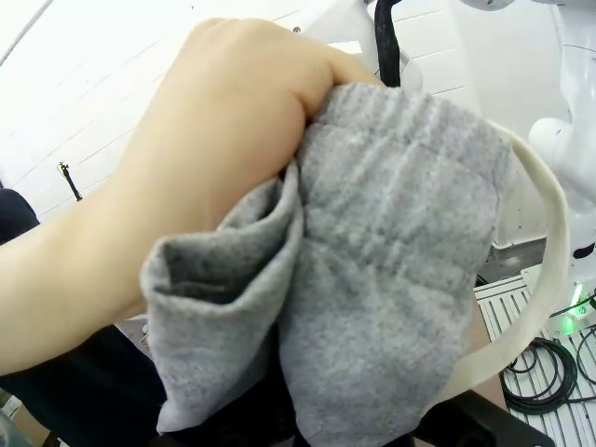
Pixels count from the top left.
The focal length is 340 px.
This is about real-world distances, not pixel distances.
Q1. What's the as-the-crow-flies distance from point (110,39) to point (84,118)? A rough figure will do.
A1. I'd say 56 cm.

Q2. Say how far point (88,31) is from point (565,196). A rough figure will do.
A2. My estimate is 234 cm.

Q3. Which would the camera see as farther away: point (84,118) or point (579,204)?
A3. Farther: point (84,118)

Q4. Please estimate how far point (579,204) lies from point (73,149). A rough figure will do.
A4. My estimate is 261 cm.

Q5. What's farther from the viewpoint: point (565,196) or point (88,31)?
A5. Probably point (88,31).

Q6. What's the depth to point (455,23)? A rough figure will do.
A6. It's 129 cm away.

